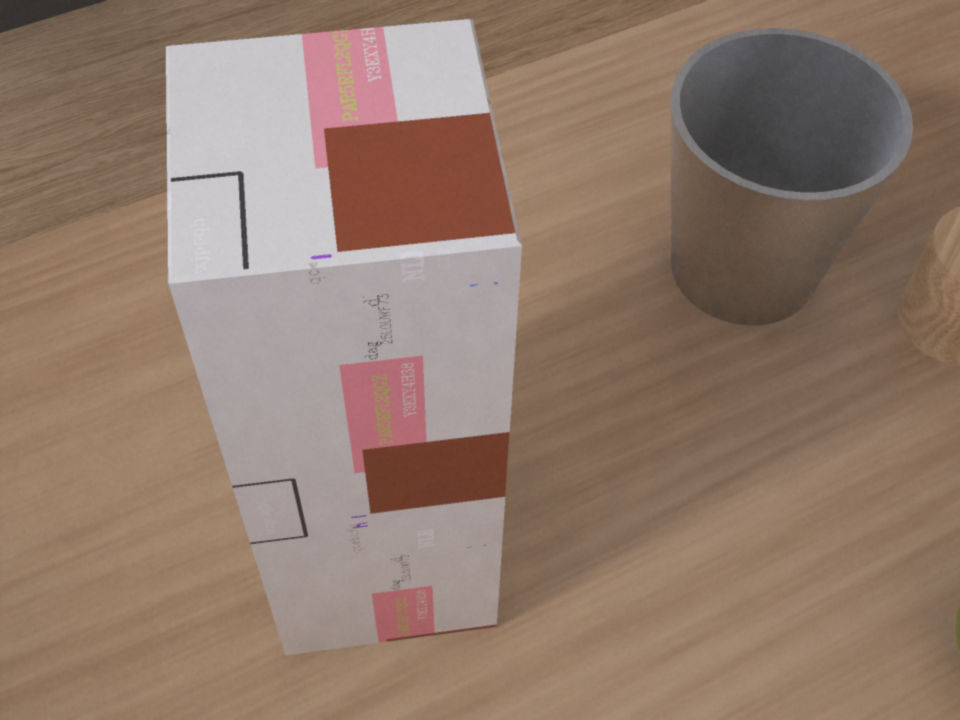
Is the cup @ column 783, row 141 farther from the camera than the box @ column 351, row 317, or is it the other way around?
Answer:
the cup
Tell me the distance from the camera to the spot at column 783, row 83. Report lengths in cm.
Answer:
around 44.2 cm
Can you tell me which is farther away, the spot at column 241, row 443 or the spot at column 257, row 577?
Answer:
the spot at column 257, row 577
